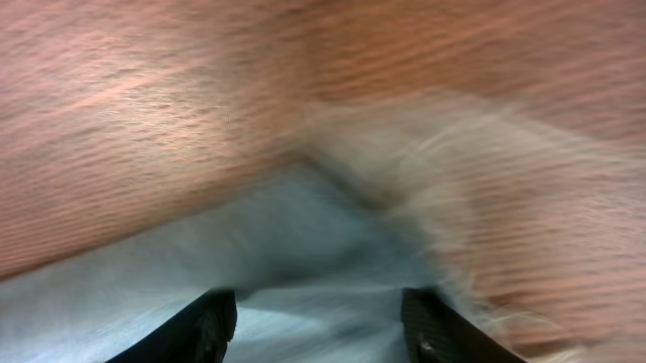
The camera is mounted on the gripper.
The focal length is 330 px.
the surface at (132,68) depth ... 84 millimeters
the surface at (375,249) observed depth ... 93 millimeters
Distance (the surface at (296,151), the surface at (132,68)) ... 48 millimeters
the surface at (296,151) depth from viewpoint ... 85 millimeters
the surface at (258,63) range from camera ... 78 millimeters
the surface at (270,61) observed depth ... 77 millimeters
